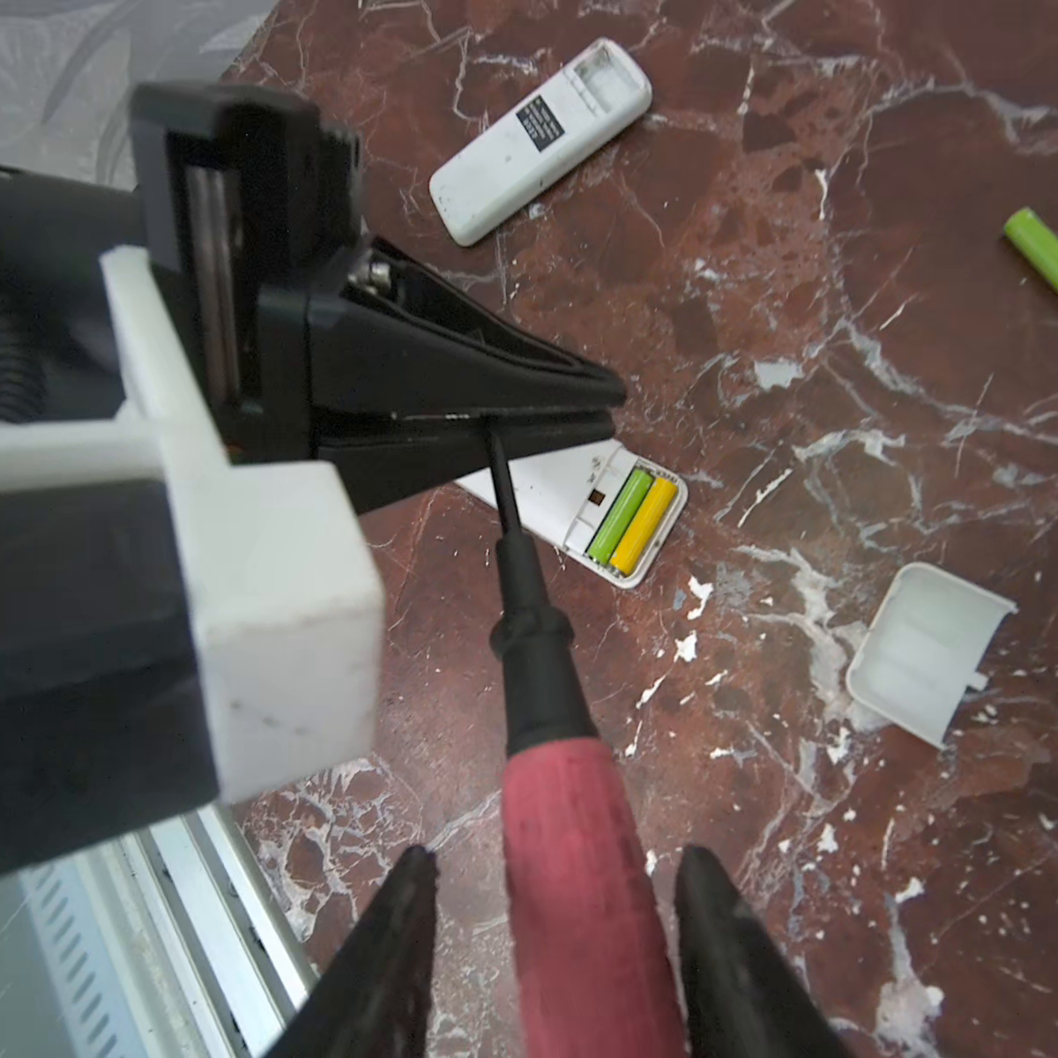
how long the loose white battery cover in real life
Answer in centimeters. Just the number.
5.7
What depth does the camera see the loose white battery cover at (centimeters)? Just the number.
22.4
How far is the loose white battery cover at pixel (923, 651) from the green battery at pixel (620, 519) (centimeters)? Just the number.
12.6
